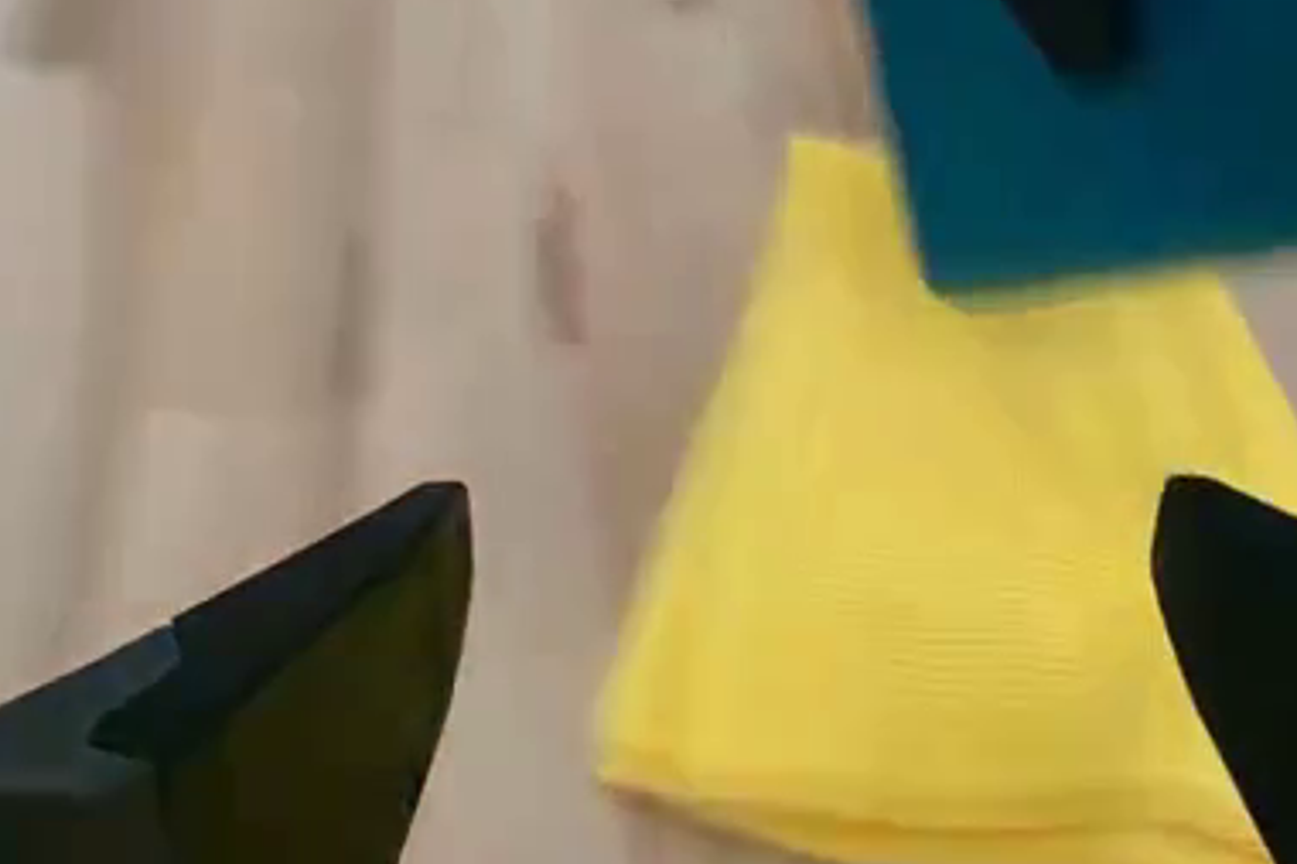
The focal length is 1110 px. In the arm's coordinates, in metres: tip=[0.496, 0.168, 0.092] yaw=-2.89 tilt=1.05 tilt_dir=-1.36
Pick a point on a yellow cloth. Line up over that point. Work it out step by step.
Yellow cloth: pixel (899, 698)
Going straight down, the gripper lands at: (738, 819)
Offset right in the picture ≈ 0.029 m
Offset up in the picture ≈ 0.020 m
Picture right, in the arm's axes = (cos(yaw), sin(yaw)) = (cos(-2.89), sin(-2.89)) = (-0.969, -0.249)
Picture up, in the arm's axes = (-sin(yaw), cos(yaw)) = (0.249, -0.969)
Move = offset right × picture right + offset up × picture up = 0.029 × (-0.969, -0.249) + 0.020 × (0.249, -0.969) = (-0.023, -0.027) m
New position = tip + move = (0.496, 0.168) + (-0.023, -0.027) = (0.473, 0.141) m
Length of the move = √((-0.023)² + (-0.027)²) = 0.035 m
Lined up before moving (within 0.02 m)? 0.035 ≥ 0.02, so no
